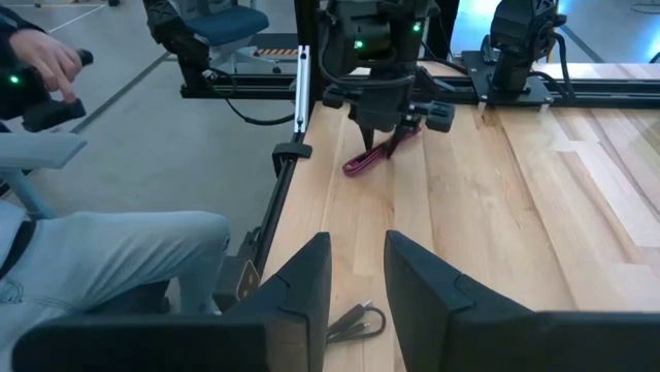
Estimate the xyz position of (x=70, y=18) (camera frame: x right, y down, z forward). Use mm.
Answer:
(-3112, -2068, 4030)

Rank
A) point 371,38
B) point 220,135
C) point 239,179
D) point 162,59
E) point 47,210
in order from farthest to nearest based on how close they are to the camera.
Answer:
1. point 162,59
2. point 220,135
3. point 239,179
4. point 47,210
5. point 371,38

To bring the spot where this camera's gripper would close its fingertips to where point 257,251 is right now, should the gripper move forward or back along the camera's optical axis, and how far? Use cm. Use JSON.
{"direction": "forward", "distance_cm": 30.0}

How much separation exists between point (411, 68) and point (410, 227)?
199mm

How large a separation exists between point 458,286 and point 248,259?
294mm

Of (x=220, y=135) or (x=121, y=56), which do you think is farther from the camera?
(x=121, y=56)

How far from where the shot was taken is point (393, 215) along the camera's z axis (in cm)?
43.9

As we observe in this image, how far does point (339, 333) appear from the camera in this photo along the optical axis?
12.89 inches

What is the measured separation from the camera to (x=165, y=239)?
2.476 ft

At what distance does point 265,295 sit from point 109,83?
10.930ft

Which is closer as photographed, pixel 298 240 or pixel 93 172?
pixel 298 240

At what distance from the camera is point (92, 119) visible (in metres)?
2.33

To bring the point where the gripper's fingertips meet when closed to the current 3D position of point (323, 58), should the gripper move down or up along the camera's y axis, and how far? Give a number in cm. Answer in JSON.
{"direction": "up", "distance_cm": 17.1}

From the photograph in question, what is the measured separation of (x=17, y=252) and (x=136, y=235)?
7.61 inches

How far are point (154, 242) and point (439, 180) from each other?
2.029ft

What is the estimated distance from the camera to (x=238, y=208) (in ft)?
5.35

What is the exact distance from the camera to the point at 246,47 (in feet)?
9.40

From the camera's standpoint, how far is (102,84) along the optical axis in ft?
8.95

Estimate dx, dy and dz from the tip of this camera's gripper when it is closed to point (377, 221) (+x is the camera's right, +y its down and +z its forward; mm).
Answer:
(55, 24, 324)

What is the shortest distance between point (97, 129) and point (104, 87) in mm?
673

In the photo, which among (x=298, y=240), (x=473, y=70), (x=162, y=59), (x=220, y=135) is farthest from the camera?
(x=162, y=59)

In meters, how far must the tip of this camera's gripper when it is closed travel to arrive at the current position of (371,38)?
0.31

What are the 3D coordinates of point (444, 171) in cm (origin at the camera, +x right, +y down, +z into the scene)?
(17.4, -2.6, 49.5)

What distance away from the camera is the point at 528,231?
409mm

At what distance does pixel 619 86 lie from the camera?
0.61 metres

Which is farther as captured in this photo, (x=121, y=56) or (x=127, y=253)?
(x=121, y=56)

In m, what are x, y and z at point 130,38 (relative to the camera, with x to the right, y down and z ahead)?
(-2.042, -1.554, 3.447)
